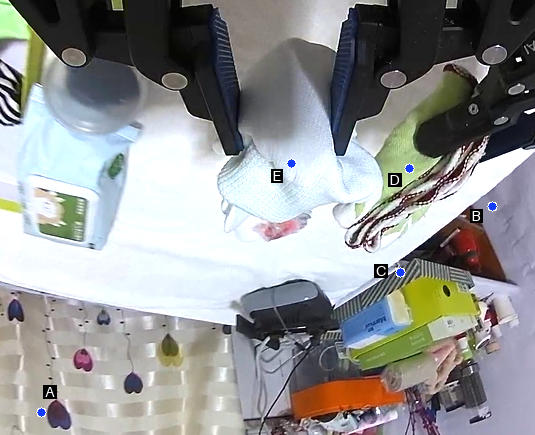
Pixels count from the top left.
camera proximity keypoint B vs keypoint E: Keypoint E.
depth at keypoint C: 57.2 centimetres.
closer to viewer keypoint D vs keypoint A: Keypoint D.
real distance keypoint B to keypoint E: 127.5 centimetres.
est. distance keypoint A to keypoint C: 75.9 centimetres.
